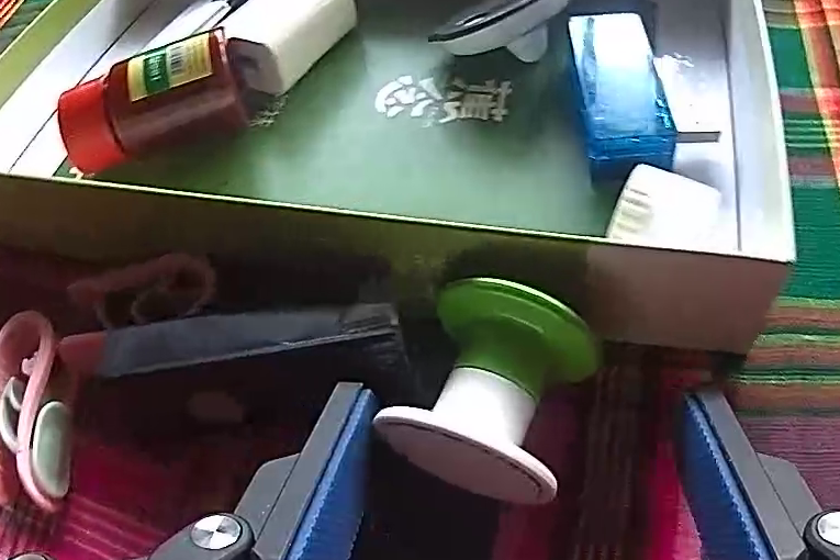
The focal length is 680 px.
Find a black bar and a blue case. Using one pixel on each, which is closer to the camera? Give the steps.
Black bar: pixel (252, 350), depth ≈ 11.7 cm
Blue case: pixel (619, 98), depth ≈ 16.7 cm
Depths: 11.7 < 16.7
Closer: black bar
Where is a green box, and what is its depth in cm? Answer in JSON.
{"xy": [748, 13], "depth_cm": 16.9}
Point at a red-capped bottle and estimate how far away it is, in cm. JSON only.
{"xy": [153, 98], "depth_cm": 16.5}
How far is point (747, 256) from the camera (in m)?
0.113
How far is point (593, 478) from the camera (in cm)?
12.6
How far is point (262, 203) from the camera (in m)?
0.125
